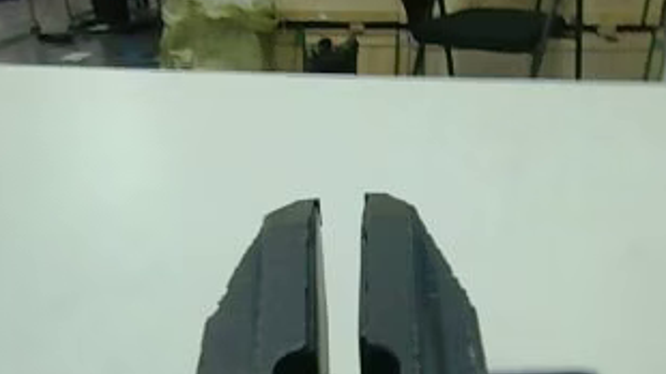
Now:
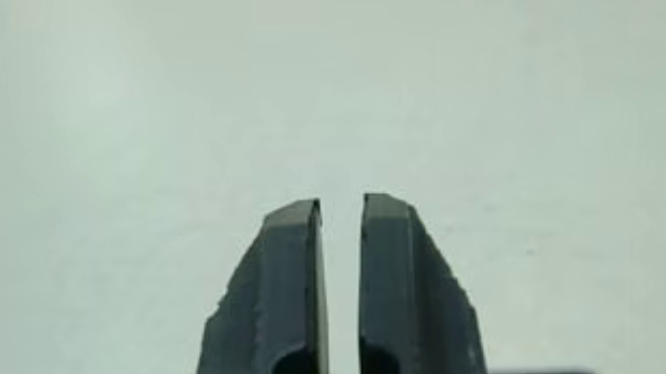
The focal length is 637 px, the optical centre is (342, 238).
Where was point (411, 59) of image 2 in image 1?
[415, 171]
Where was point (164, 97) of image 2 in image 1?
[189, 186]
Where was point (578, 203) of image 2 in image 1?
[551, 323]
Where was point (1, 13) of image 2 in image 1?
[44, 88]
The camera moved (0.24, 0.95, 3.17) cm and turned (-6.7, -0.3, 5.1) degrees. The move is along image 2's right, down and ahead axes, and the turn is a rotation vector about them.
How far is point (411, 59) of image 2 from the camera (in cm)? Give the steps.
In image 1: (415, 171)
Lens distortion: small
Corrected for the turn = (415, 171) rotated by (6.7, 0.3, -5.1) degrees = (410, 88)
Disparity in y = 88 − 59 = 29 px
Pixels from centre = 88 − 238 = -150 px
Depth = (focal length × move down − pixels from centre × move ahead) ÷ disparity = (637 × 0.95 − (-150) × 3.17) ÷ 29 = (605.15 − (-475.5)) ÷ 29 = 1080.65 ÷ 29 = 37.3 cm
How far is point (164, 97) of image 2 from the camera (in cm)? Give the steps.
In image 1: (189, 186)
Lens distortion: small
Corrected for the turn = (189, 186) rotated by (6.7, 0.3, -5.1) degrees = (183, 124)
Disparity in y = 124 − 97 = 27 px
Pixels from centre = 124 − 238 = -114 px
Depth = (focal length × move down − pixels from centre × move ahead) ÷ disparity = (637 × 0.95 − (-114) × 3.17) ÷ 27 = (605.15 − (-361.38)) ÷ 27 = 966.53 ÷ 27 = 35.8 cm
